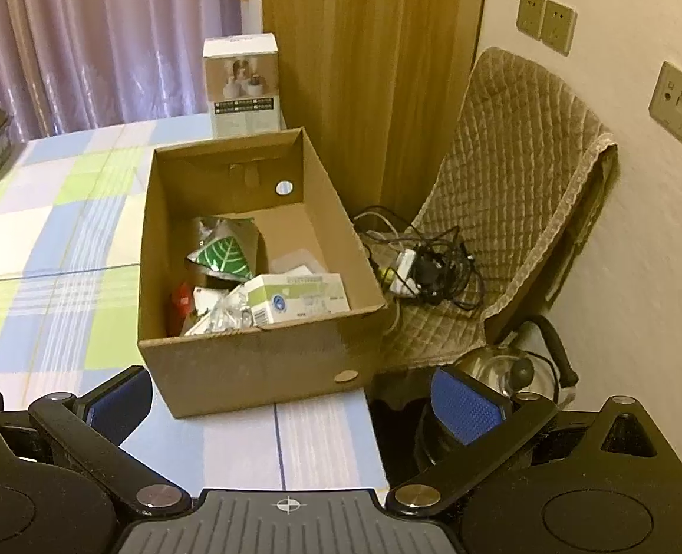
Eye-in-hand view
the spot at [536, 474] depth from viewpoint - 62 mm
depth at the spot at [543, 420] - 80 mm
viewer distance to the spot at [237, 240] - 517 mm
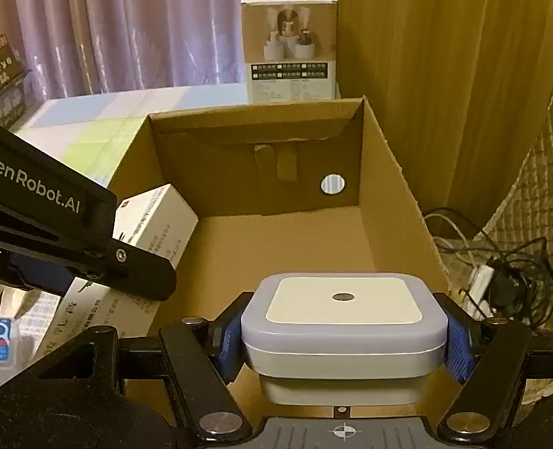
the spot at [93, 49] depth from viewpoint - 1447 mm
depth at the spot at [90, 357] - 82 mm
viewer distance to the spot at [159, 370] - 93 mm
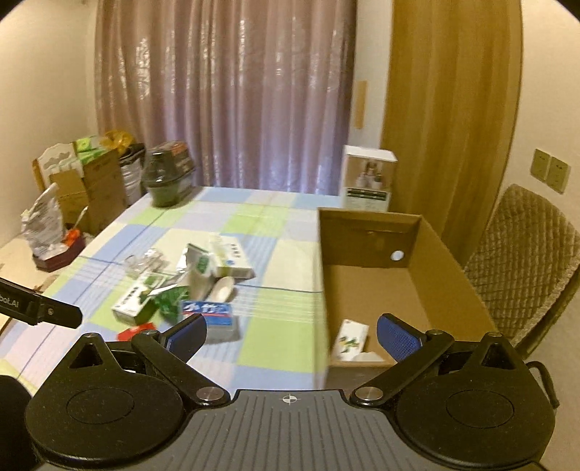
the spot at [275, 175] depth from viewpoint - 1711 mm
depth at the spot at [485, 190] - 774 mm
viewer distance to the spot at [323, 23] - 1122 mm
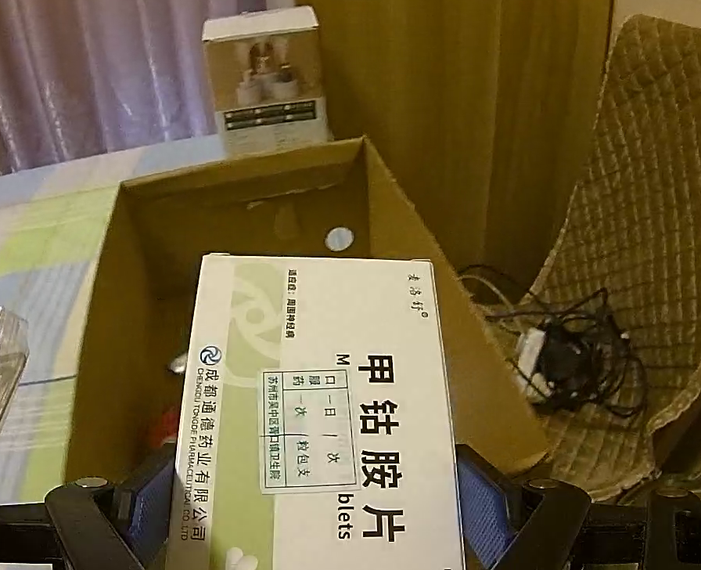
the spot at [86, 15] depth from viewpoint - 1383 mm
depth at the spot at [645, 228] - 724 mm
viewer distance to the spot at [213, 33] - 610 mm
